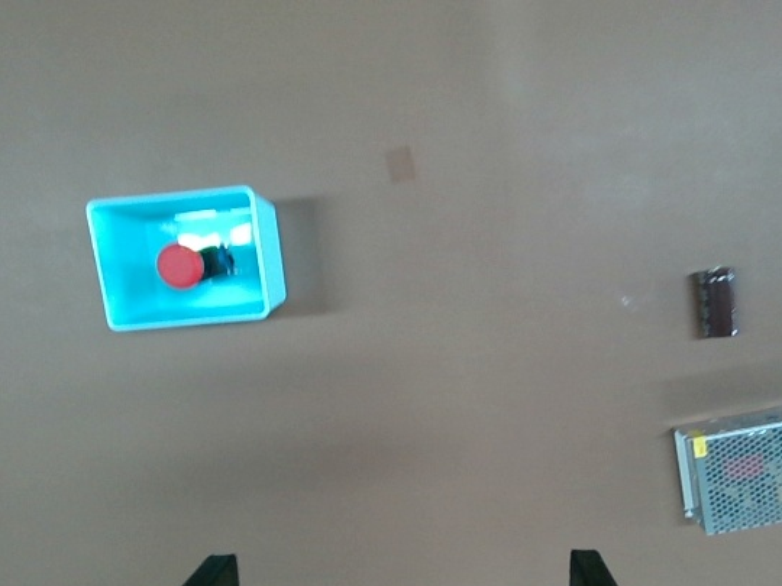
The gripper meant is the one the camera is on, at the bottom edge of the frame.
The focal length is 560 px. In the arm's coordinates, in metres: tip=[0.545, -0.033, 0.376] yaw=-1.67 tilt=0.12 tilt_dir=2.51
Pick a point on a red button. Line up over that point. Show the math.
Red button: pixel (180, 266)
Where the gripper would land: (456, 342)
Error right in the image ≈ -0.225 m
Error up in the image ≈ 0.081 m
Image right, in the arm's axes = (cos(yaw), sin(yaw)) = (cos(-1.67), sin(-1.67)) = (-0.099, -0.995)
Image up, in the arm's axes = (-sin(yaw), cos(yaw)) = (0.995, -0.099)
Move = error right · image right + error up · image up = -0.225 · (-0.099, -0.995) + 0.081 · (0.995, -0.099) = (0.103, 0.216) m
Target = tip + move = (0.545, -0.033) + (0.103, 0.216) = (0.648, 0.183) m
Distance to move = √(0.103² + 0.216²) = 0.239 m
Lined up before the move (within 0.02 m)? 0.239 ≥ 0.02, so no
